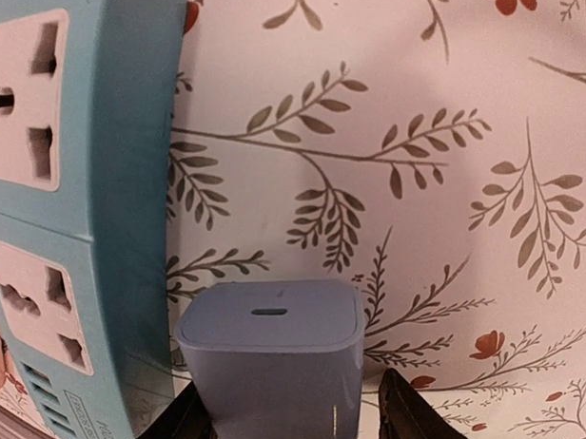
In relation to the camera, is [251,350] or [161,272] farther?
[161,272]

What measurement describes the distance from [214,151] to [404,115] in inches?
1.78

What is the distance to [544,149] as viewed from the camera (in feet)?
0.214

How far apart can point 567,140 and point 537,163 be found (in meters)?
0.013

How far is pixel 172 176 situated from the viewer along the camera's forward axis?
78 mm

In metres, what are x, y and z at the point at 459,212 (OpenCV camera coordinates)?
(0.041, -0.002, 0.073)

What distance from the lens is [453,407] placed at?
9.6 cm

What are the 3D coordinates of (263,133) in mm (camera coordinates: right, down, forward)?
(-7, -20, 73)

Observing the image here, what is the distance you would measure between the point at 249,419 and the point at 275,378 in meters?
0.018

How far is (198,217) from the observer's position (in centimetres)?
8.1

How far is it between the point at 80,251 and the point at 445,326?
0.095m

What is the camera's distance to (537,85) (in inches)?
2.37

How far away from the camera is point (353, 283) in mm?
83

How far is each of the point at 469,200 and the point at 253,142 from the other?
5.4 centimetres

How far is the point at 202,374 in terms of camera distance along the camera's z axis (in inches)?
2.57

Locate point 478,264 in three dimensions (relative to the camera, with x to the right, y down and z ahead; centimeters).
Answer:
(5.0, 1.2, 7.7)

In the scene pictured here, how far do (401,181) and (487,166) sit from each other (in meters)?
0.023

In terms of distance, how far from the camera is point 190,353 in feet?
0.208

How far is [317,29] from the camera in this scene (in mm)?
64
